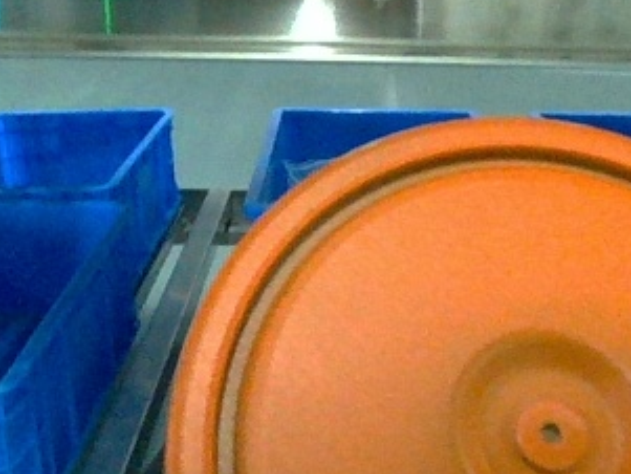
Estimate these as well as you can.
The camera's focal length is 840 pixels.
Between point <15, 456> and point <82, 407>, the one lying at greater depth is point <82, 407>.
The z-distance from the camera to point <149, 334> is 1014 mm.
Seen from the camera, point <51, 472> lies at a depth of 738 mm.
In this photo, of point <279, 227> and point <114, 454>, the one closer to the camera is point <279, 227>.
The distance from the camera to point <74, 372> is 809 mm.
